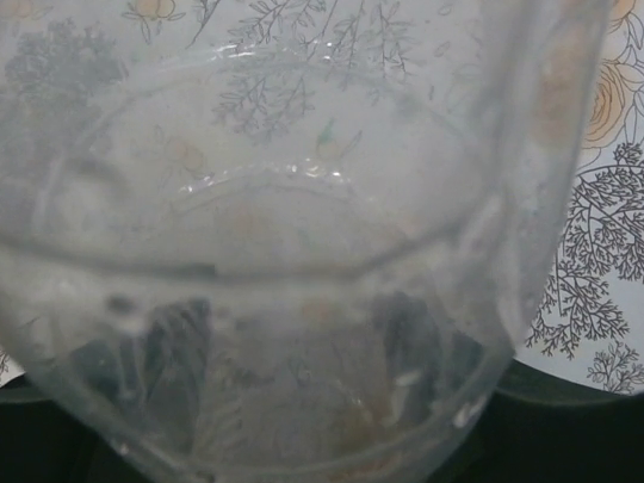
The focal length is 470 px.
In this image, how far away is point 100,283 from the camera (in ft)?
0.574

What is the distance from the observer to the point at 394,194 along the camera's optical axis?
171mm

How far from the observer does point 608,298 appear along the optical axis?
0.543 feet

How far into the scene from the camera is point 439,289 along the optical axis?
0.175 metres

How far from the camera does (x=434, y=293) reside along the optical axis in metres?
0.175

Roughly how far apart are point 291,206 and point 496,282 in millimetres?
81

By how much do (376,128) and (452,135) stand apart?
0.028 metres

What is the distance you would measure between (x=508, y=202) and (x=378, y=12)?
8.6cm

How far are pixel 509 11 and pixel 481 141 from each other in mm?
51

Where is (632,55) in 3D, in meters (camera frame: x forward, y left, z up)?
(0.172, -0.113, 0.067)

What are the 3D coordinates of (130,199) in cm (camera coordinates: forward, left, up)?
(17.5, 7.3, 1.6)

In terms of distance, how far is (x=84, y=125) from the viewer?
0.178 meters

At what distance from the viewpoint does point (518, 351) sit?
0.544 ft

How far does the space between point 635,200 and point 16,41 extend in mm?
244

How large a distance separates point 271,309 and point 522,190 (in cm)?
10.1

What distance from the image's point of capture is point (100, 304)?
174 mm

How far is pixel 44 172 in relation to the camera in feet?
0.580

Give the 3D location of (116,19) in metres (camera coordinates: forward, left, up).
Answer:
(0.181, 0.082, 0.089)
